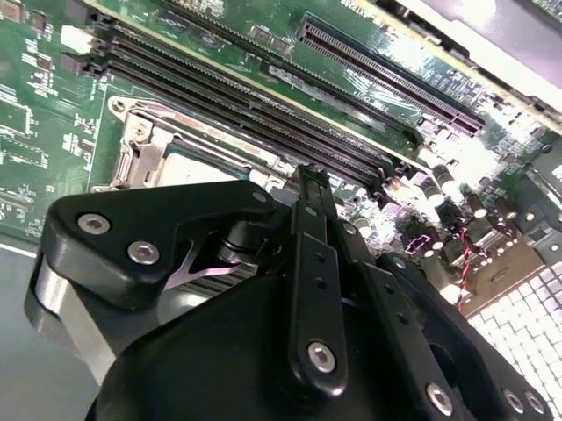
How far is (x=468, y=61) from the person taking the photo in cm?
7.7

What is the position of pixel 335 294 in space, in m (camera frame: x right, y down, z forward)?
(0.013, 0.020, 0.081)

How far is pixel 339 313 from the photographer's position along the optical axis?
7.6 centimetres

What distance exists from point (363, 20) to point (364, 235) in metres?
0.113

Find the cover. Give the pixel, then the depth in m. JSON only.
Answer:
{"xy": [131, 153], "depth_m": 0.167}

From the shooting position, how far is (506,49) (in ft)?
0.239

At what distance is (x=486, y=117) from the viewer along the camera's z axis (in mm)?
157

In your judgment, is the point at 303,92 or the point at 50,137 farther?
the point at 50,137

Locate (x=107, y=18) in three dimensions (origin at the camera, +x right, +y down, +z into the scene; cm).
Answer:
(-6.2, -6.8, 12.3)

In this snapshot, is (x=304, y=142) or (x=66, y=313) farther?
(x=304, y=142)

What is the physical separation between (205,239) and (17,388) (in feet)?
1.097

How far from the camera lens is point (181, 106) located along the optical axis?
0.156 metres

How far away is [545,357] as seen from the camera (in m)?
0.154

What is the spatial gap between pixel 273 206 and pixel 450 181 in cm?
10.5

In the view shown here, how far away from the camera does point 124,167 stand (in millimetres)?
172

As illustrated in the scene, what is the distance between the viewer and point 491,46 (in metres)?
0.073

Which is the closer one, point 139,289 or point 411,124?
point 139,289

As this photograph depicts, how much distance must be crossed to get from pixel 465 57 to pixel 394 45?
69 mm
